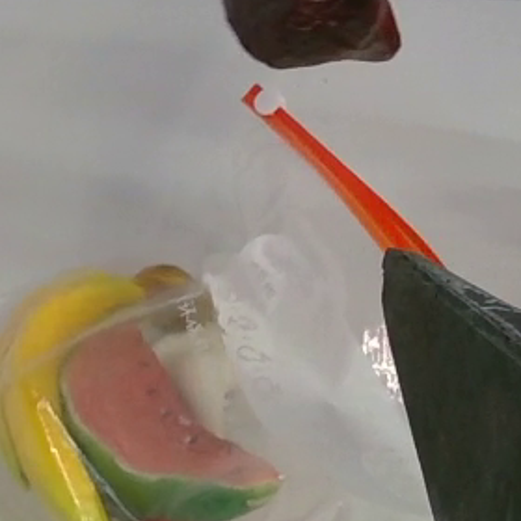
- If the watermelon slice located at (168, 469) is dragged toward the yellow banana located at (66, 309), which side of the watermelon slice located at (168, 469) trails, right or left?
- right
- Would you be wrong to say the yellow banana located at (66, 309) is in neither the centre nor the left of the picture?
- yes
